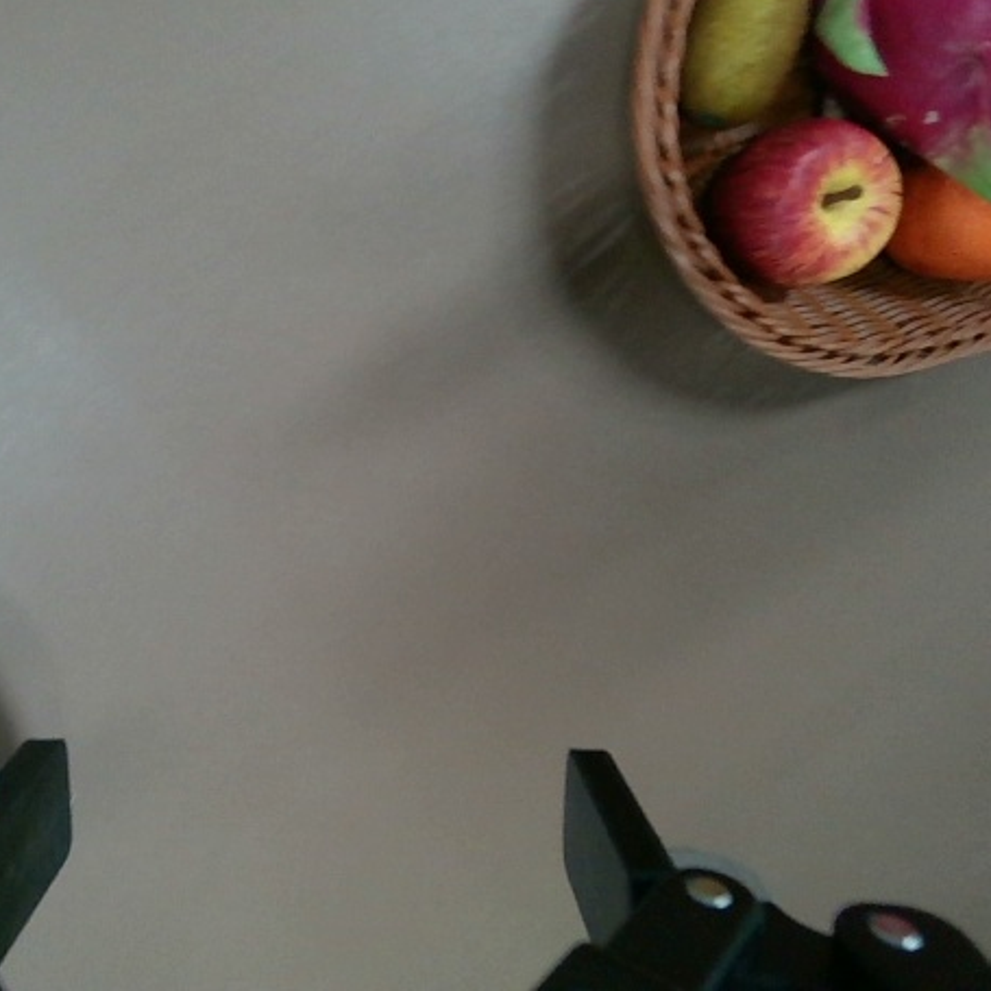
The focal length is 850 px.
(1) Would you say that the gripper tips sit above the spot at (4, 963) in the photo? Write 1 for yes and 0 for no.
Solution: 1.
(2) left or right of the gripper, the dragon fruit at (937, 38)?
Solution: Pretty sure it's right.
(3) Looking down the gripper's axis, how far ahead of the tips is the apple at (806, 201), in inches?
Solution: The apple at (806, 201): 7.7 in.
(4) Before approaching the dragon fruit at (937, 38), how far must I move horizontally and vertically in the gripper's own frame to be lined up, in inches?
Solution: Shift 8.8 in to the right and 8.4 in up.
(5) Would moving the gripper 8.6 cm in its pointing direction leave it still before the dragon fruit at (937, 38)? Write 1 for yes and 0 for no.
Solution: 1
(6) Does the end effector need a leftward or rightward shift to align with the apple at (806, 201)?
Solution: The answer is right.
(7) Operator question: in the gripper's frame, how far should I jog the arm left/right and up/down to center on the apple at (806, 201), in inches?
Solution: To line the gripper up with the apple at (806, 201) in its own frame, it should move 7.5 in to the right and 6.3 in up.
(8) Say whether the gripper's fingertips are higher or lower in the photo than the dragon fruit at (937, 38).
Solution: The gripper's fingertips are lower in the photo.
